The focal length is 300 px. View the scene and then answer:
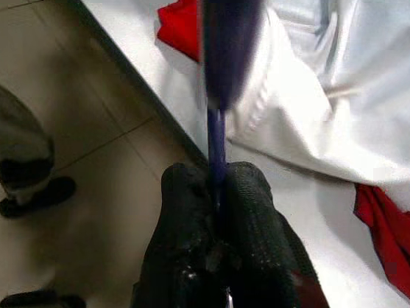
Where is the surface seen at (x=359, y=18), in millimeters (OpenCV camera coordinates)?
(101, -88, 196)

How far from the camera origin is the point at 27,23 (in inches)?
36.76

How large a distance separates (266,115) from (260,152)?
2.3 cm

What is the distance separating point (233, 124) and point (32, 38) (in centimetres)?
99.9

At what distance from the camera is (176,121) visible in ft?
0.574

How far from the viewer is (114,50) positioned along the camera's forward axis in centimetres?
17.9

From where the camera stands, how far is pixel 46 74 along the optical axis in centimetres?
90.6

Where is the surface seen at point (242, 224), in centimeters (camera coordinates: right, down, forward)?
(0.8, 1.5, 6.4)

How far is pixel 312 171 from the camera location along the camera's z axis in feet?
0.633

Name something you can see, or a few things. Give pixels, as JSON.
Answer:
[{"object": "thin purple hanger", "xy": [229, 45]}]

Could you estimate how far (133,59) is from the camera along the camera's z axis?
0.582 feet

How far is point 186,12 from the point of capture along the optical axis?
7.31 inches

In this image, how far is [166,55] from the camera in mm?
187

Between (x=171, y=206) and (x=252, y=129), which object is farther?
(x=252, y=129)

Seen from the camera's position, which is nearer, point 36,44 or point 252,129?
point 252,129

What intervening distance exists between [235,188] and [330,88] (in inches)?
5.55

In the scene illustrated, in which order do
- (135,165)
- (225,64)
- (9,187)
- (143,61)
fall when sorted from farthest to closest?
(135,165) → (9,187) → (143,61) → (225,64)

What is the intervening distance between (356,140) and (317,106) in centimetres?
3.2
